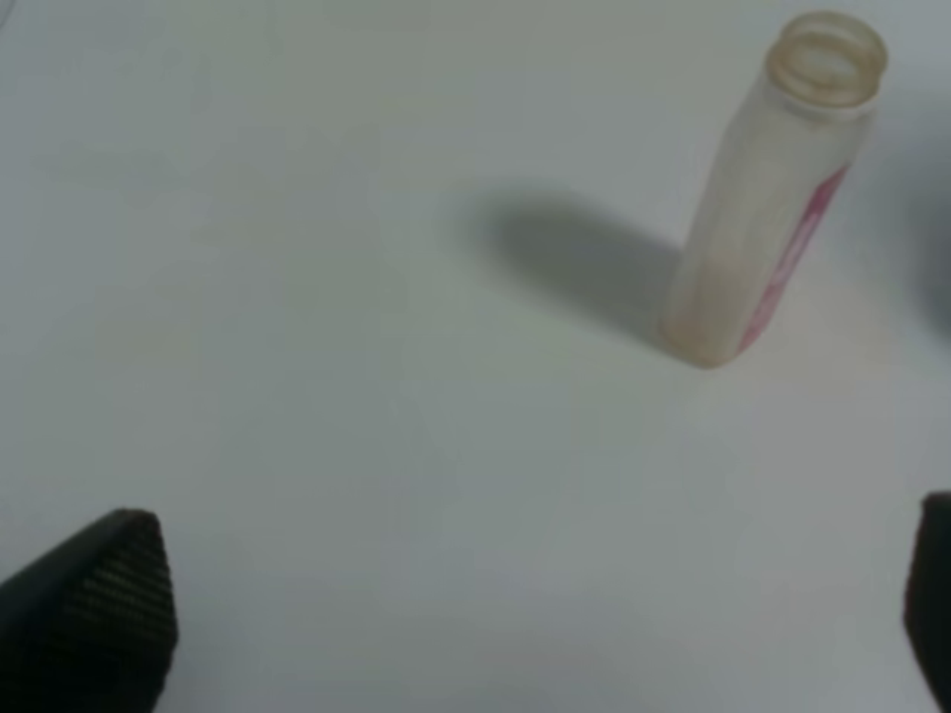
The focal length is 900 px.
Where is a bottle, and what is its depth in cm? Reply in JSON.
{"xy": [794, 137], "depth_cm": 30.4}
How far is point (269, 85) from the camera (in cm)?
51.2
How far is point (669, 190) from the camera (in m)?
0.479
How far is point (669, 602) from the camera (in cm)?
34.2
